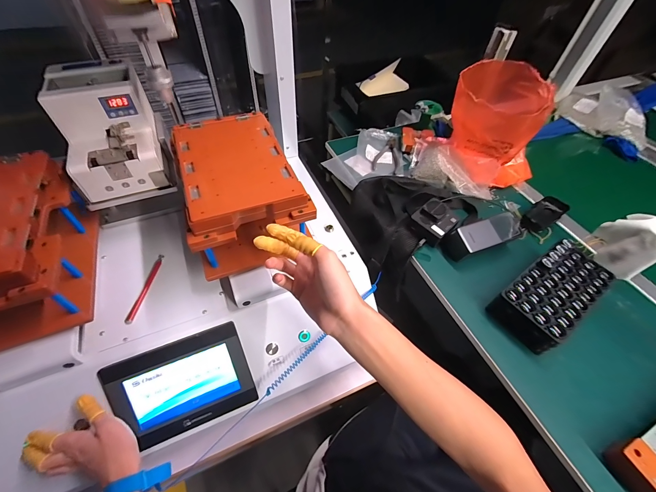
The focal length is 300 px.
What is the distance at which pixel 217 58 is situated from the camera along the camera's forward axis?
3.737ft

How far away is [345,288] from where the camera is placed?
32.1cm

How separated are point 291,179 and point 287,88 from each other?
0.934 ft

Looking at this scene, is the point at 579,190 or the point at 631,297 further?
the point at 579,190

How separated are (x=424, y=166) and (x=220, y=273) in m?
0.49

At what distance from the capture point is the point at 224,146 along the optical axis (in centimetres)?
50.5

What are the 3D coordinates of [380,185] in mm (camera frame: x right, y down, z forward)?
(113, -130, 635)

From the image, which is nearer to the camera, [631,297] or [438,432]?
[438,432]

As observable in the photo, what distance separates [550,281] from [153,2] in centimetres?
67.2

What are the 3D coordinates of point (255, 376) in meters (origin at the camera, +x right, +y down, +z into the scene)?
(-0.126, 0.226, 0.511)

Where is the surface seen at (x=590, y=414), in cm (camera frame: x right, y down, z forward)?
(36.8, 23.6, 41.5)

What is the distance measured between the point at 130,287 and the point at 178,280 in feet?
0.26

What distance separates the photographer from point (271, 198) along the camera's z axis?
431 millimetres

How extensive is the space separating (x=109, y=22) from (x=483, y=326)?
652 millimetres

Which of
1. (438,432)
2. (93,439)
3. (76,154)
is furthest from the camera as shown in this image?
(76,154)

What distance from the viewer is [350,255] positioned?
0.58 m

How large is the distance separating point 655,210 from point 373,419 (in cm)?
93.7

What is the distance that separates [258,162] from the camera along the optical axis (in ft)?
1.58

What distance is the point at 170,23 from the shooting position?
15.72 inches

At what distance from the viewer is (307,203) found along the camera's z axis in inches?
18.20

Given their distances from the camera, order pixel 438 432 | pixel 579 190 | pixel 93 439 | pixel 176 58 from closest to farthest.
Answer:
pixel 438 432, pixel 93 439, pixel 579 190, pixel 176 58

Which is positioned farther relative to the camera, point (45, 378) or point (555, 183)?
point (555, 183)

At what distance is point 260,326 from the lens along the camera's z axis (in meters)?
0.51
